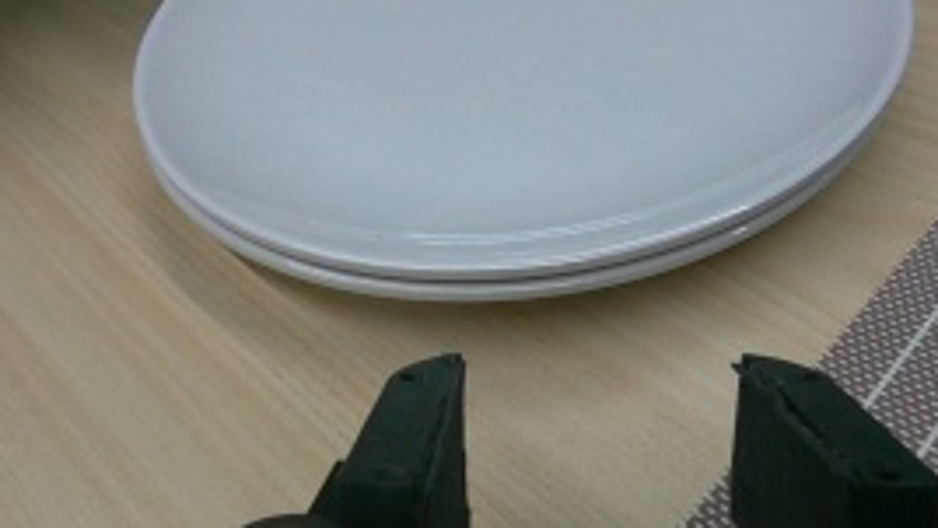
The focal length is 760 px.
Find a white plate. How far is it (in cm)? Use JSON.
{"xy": [439, 110], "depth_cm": 21.0}
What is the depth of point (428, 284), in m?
0.155
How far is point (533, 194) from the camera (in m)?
0.186
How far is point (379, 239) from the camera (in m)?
0.163
